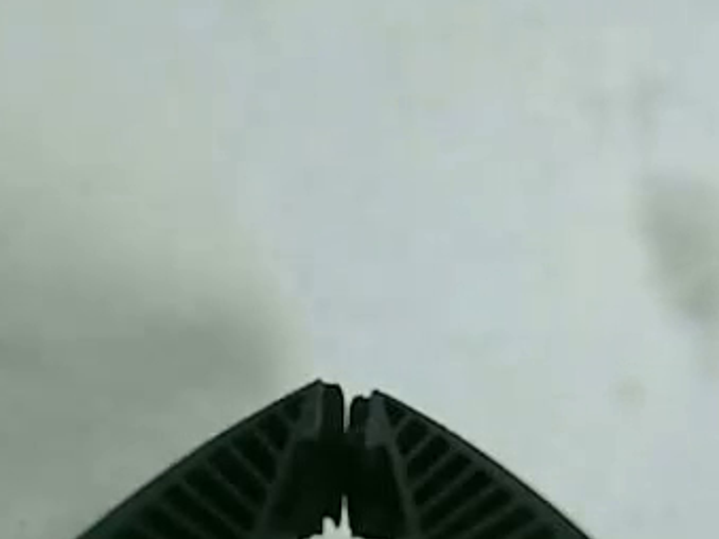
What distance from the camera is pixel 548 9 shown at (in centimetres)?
14.1

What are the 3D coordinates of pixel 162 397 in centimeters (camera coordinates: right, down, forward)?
(-2.9, 1.9, 14.0)

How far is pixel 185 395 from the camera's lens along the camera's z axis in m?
0.141

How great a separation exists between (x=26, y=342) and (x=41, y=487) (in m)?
0.022

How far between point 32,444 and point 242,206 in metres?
0.045

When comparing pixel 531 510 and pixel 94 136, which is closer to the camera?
pixel 531 510

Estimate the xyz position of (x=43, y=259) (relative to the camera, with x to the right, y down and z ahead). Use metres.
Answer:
(-0.043, -0.001, 0.134)

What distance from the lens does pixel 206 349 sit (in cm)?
14.0

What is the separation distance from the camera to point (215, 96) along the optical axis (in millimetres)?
134

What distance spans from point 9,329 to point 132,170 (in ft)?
0.091

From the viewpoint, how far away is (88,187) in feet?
0.437

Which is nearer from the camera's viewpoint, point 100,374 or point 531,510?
point 531,510

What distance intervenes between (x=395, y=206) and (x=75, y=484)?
2.43 inches

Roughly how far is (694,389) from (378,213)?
62 mm

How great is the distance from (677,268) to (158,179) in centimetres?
8.2

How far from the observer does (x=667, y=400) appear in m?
0.156

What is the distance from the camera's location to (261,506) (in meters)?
0.106

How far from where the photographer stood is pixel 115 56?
0.430 ft

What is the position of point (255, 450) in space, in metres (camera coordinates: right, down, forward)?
(-0.012, 0.022, 0.114)

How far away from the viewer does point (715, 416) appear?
15.8cm
